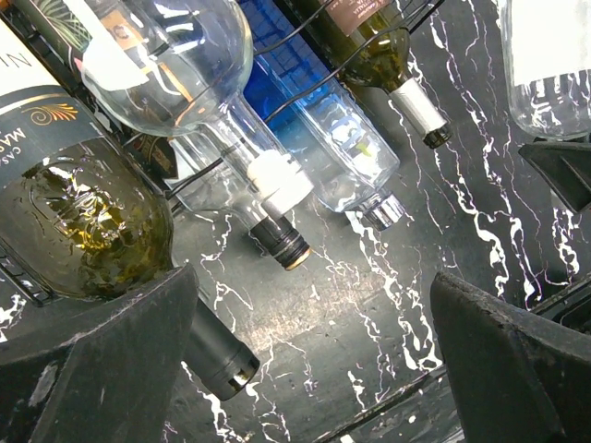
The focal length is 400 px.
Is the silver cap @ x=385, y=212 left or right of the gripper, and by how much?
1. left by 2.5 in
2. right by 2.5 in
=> 2. right by 2.5 in
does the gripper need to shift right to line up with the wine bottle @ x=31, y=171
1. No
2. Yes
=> 1. No
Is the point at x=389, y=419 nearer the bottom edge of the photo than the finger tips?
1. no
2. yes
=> 2. yes
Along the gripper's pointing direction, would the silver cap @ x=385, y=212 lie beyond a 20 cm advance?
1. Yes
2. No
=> 2. No
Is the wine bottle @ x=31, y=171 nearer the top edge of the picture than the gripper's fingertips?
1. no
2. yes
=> 2. yes
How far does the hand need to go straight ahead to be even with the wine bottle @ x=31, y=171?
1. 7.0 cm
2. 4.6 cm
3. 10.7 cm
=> 2. 4.6 cm
